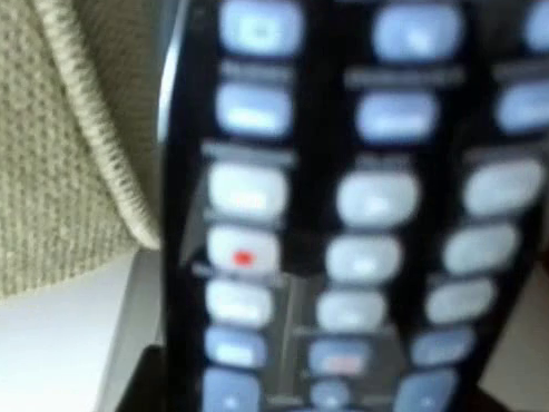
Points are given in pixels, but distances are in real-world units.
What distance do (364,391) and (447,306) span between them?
0.02 m

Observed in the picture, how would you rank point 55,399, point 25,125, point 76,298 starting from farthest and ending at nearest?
point 76,298
point 55,399
point 25,125

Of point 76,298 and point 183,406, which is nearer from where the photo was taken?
point 183,406

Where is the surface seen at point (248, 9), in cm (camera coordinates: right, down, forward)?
(-0.3, -1.9, 8.2)

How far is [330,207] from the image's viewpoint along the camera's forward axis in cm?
9.8

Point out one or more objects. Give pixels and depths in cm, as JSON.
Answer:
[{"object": "remote", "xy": [322, 323], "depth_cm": 11.0}]

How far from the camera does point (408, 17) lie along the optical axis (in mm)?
83

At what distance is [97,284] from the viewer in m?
0.30

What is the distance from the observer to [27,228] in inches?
8.57

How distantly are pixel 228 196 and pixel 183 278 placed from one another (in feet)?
0.05

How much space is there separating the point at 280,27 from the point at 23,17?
119 mm

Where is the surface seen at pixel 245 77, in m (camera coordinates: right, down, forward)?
(-0.003, -0.013, 0.087)

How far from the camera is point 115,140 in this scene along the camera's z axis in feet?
0.69

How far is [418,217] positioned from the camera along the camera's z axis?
0.328 feet

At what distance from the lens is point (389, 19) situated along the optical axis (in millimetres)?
83

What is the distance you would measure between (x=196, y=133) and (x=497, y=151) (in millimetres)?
33

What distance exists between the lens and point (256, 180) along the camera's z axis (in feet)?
0.31
